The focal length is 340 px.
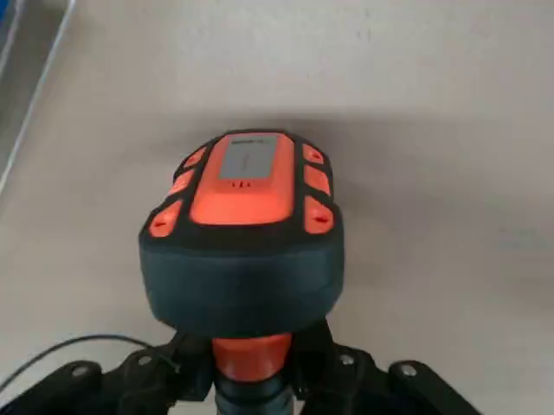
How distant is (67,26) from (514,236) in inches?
11.97

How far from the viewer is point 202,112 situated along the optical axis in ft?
0.67

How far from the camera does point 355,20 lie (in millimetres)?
179

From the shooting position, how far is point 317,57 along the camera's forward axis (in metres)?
0.19

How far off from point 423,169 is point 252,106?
11.2 cm

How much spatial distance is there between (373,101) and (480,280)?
14.7cm

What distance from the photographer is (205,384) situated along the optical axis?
0.11 metres

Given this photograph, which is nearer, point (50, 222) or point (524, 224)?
point (524, 224)

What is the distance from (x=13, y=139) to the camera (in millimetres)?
216

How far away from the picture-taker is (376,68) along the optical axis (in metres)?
0.19

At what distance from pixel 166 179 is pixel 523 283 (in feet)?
0.84

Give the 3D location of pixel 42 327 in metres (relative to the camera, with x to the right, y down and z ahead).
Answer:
(-0.197, 0.097, 0.275)

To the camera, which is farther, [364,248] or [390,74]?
[364,248]

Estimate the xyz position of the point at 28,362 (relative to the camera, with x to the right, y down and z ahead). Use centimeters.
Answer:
(-22.0, 13.3, 29.1)

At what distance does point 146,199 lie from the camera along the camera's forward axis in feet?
0.74

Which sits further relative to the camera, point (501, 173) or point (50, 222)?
point (50, 222)

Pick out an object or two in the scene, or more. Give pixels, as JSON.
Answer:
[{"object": "pistol-shaped barcode scanner", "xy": [241, 233]}]

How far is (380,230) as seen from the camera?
22.4cm
